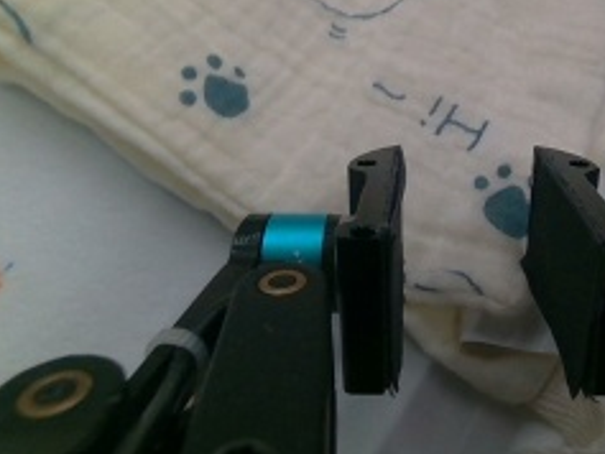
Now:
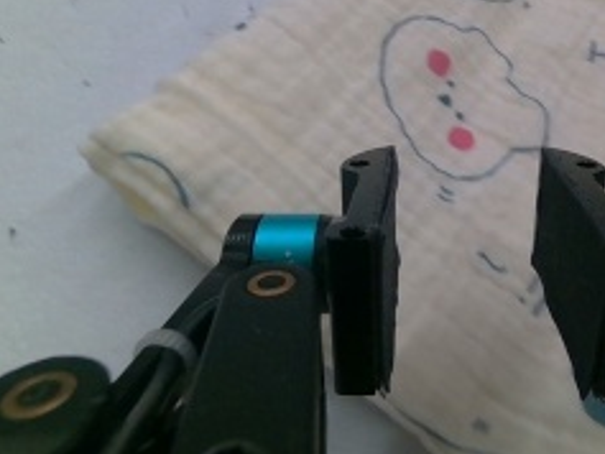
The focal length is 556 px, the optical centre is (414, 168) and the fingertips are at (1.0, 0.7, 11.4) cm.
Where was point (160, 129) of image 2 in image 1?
out of view
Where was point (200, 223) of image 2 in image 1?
[49, 59]
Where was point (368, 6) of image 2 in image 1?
out of view
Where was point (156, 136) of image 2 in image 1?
out of view
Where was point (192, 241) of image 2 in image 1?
[46, 83]
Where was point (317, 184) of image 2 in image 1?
[187, 17]
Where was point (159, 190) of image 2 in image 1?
out of view
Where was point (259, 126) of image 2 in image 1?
out of view
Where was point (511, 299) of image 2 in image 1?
[410, 122]
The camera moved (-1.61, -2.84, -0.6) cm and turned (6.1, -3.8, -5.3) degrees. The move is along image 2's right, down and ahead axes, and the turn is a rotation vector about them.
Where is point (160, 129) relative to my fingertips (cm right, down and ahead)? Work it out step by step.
In image 1: out of view, so can't triangulate
Depth by eye ≈ 13.2 cm
Right of the camera = (x − centre x) × depth / focal length = (160 − 414) × 13.2 / 556 = -6.0 cm
Down from the camera = (y − centre y) × depth / focal length = (129 − 168) × 13.2 / 556 = -0.9 cm
Offset = (right, down, depth) − fingertips = (-6.0, -0.9, 13.2) − (1.0, 0.7, 11.4) = (-7.0, -1.6, 1.8) cm
Between the fingers? no
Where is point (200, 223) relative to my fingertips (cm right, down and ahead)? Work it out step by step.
In image 1: (49, 59)
Lens distortion: small
With the camera's turn undone = (49, 59) rotated by (-6.1, 3.8, 5.3) degrees = (113, 93)
Disparity in y = 93 − 223 = -130 px
Pixels from centre = 93 − 168 = -75 px
Depth = (focal length × move down − pixels from centre × move ahead) / disparity = (556 × (-2.84) − (-75) × (-0.6)) / (-130) = (-1579.04 − 45) / (-130) = -1624.04 / (-130) = 12.5 cm
Right of the camera = (x − centre x) × depth / focal length = (200 − 414) × 12.5 / 556 = -4.8 cm
Down from the camera = (y − centre y) × depth / focal length = (223 − 168) × 12.5 / 556 = 1.2 cm
Offset = (right, down, depth) − fingertips = (-4.8, 1.2, 12.5) − (1.0, 0.7, 11.4) = (-5.8, 0.5, 1.1) cm
Between the fingers? no
